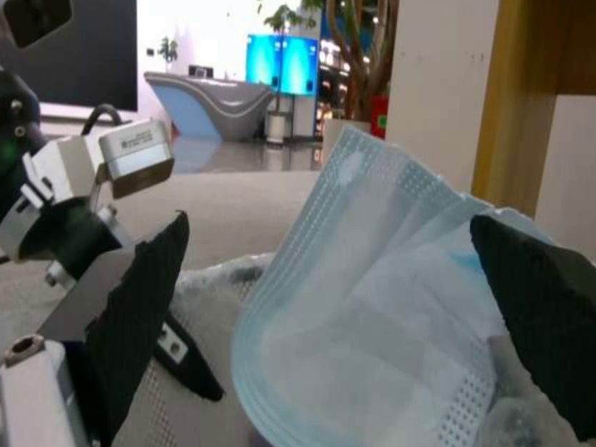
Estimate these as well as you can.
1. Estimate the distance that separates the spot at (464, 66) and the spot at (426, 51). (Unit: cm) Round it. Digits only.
15
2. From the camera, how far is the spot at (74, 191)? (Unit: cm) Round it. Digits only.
19
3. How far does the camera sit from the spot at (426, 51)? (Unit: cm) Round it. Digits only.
126
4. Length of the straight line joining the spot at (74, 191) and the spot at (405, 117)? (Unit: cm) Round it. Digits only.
130
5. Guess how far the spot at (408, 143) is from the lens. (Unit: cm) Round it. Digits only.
132
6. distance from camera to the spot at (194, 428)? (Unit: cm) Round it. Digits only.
22
